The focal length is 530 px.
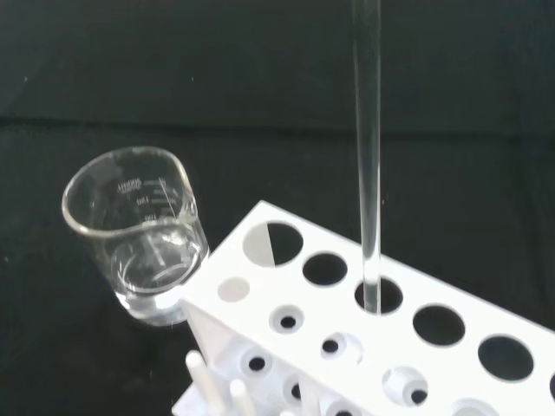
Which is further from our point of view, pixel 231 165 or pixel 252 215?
pixel 231 165

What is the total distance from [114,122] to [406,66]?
27.7 cm

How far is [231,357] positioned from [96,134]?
10.43 inches

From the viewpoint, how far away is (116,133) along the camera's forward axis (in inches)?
18.80

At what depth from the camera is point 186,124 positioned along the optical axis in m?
0.476

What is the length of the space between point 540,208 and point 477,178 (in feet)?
0.159

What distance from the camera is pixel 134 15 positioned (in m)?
0.616

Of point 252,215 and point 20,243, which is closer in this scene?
point 252,215

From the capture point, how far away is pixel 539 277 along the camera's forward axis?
0.340 meters

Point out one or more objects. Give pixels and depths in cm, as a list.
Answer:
- rod (368, 155): 18.6 cm
- rack (286, 291): 24.7 cm

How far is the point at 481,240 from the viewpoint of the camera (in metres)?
0.363

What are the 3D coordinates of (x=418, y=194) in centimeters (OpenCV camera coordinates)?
(10.3, -1.1, 39.6)

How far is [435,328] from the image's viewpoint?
31.7cm

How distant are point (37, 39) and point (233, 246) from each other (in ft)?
1.529

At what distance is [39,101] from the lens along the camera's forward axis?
52.0 cm

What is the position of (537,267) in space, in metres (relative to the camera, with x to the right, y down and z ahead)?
(0.166, 0.038, 0.346)

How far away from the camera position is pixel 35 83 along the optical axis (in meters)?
0.542

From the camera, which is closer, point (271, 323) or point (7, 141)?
point (271, 323)
